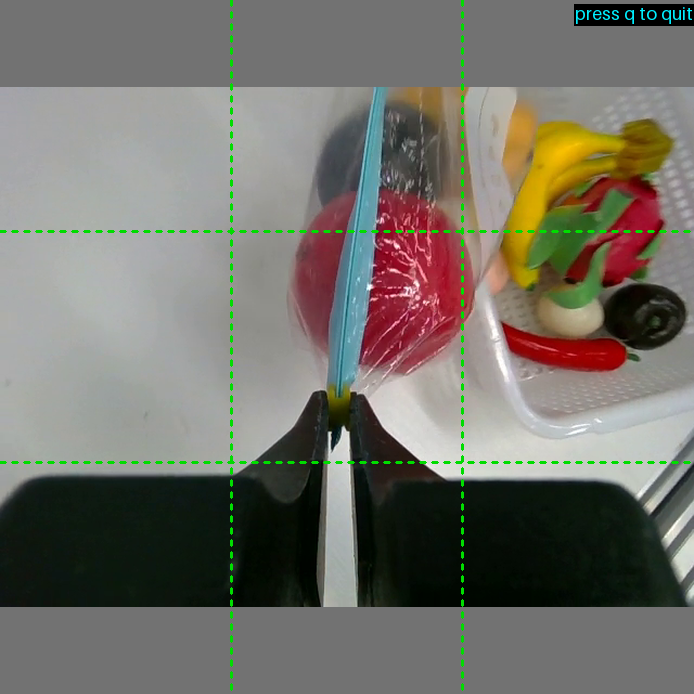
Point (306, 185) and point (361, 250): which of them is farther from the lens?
Between point (306, 185) and point (361, 250), the object deeper in the scene is point (306, 185).
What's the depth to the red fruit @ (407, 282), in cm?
The range from the camera to the red fruit @ (407, 282) is 15.5 cm.
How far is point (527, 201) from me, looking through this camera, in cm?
The estimated depth of point (527, 201) from the camera is 35.7 cm.
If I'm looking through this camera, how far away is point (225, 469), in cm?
Point (225, 469) sits 34.2 cm from the camera.
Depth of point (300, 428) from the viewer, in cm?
Point (300, 428) sits 10.9 cm from the camera.
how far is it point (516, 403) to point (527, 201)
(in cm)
The 3D distance between point (516, 403) and point (527, 201) comes to 18.2 cm.
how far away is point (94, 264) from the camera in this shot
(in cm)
Point (94, 264) appears at a camera distance of 35.6 cm.
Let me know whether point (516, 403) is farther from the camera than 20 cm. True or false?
true
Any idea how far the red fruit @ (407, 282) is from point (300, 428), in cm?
The estimated distance from point (300, 428) to the red fruit @ (407, 282) is 7.3 cm.
